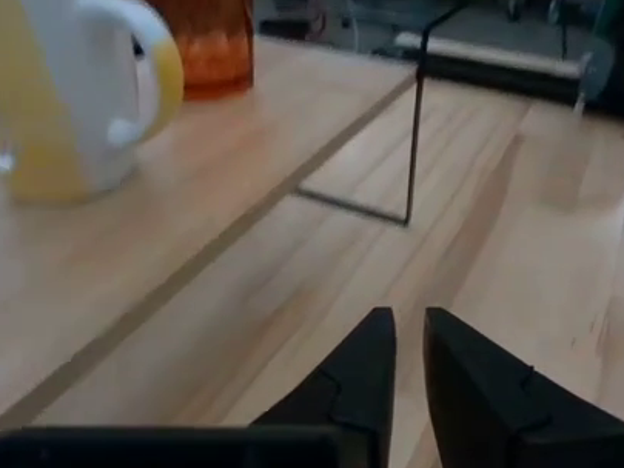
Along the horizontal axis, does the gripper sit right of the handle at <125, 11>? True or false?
true

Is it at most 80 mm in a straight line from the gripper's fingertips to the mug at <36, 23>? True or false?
false

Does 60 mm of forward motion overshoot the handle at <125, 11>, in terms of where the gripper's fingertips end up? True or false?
false

